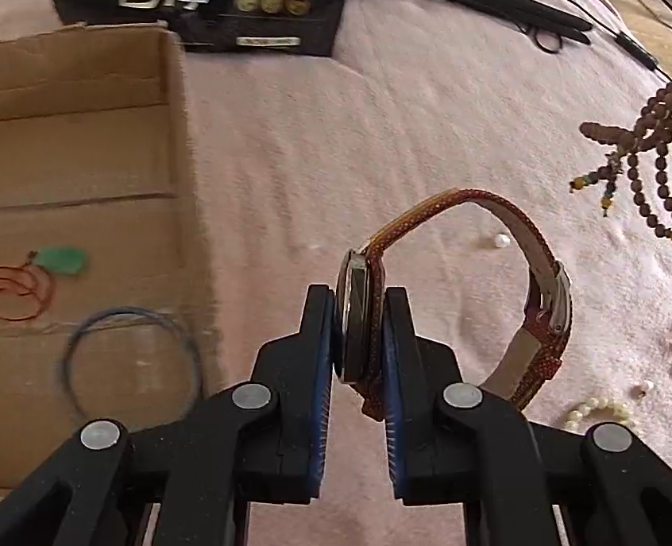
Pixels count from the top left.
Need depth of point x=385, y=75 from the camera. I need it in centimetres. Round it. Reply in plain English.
Looking through the camera, point x=385, y=75 is about 37 cm away.
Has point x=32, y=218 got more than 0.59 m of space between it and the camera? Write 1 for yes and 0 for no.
0
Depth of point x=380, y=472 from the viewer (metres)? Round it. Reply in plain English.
The range from the camera to point x=380, y=472 is 0.23 m.
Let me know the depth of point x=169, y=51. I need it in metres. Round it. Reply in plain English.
Relative to the camera, point x=169, y=51 sits at a depth of 0.27 m.
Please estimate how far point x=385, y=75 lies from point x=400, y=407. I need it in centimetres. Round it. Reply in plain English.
The actual distance between point x=385, y=75 and point x=400, y=407 is close to 34 cm.
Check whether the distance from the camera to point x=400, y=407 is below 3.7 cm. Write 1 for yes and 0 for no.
0
